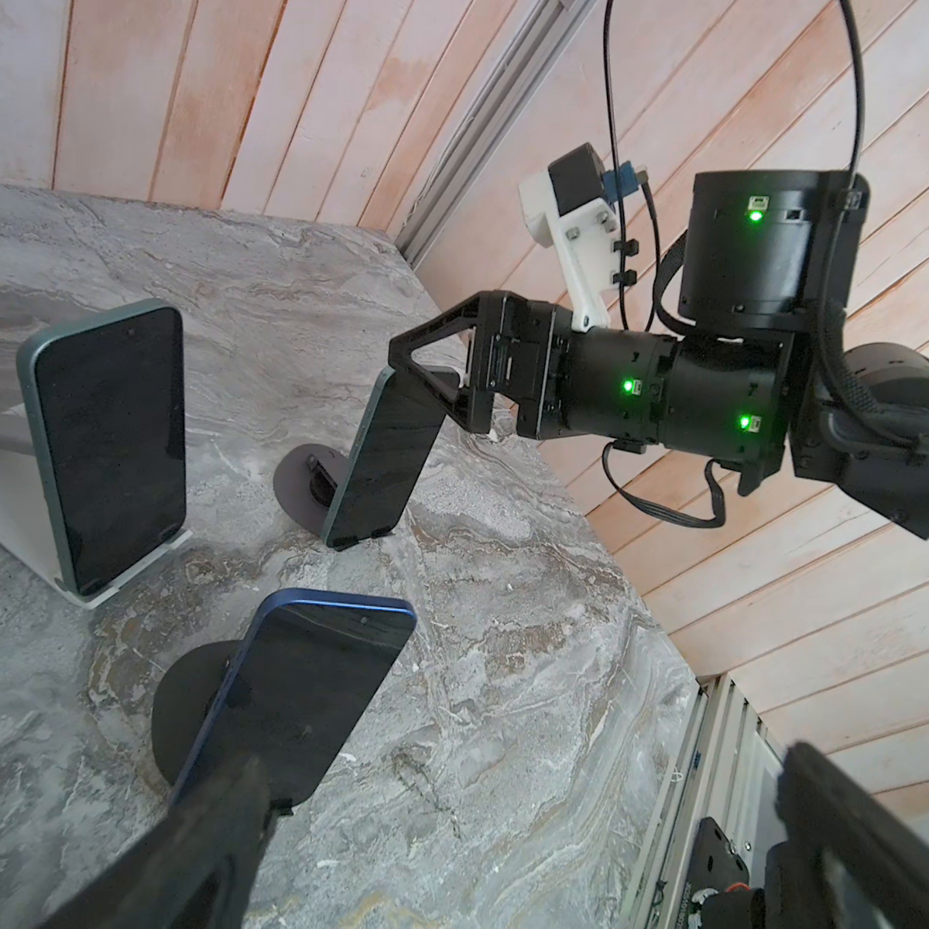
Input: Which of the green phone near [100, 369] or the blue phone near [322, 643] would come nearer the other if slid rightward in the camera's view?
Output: the green phone
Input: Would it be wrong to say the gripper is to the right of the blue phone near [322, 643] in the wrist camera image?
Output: no
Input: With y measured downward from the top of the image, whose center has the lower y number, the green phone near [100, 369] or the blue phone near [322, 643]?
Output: the green phone
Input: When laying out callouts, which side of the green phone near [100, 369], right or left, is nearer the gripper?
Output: right
